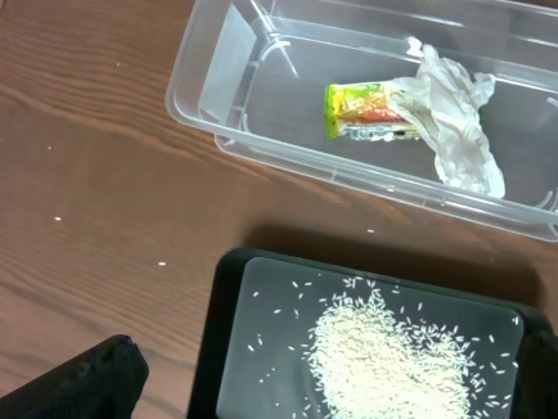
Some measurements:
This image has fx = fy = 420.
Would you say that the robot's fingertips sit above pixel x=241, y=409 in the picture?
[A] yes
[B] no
[A] yes
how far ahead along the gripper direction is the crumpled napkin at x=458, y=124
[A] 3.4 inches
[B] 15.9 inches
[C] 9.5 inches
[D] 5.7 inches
[C] 9.5 inches
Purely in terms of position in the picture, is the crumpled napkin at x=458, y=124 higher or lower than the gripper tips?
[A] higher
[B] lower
[A] higher
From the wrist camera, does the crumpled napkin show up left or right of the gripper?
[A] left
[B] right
[B] right
